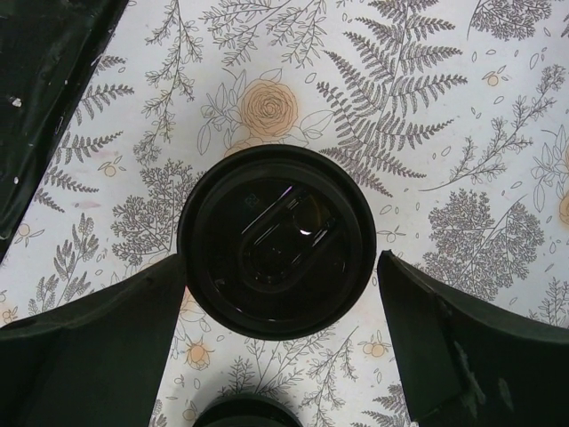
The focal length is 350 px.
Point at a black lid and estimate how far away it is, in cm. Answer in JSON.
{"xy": [277, 230], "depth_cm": 14.5}
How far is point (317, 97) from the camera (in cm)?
24.0
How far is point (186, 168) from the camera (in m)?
0.24
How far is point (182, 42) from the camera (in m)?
0.23
